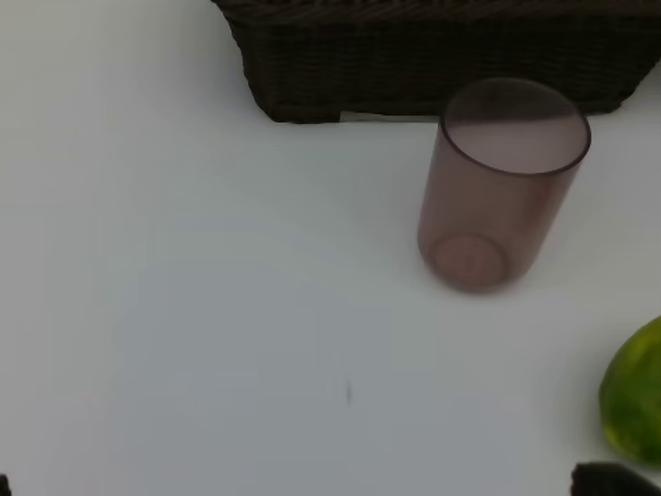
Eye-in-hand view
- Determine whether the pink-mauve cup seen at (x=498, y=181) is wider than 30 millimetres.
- Yes.
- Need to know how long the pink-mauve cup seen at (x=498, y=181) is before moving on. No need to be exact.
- Approx. 108 millimetres.
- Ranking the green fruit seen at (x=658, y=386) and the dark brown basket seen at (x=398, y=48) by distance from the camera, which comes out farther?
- The dark brown basket.
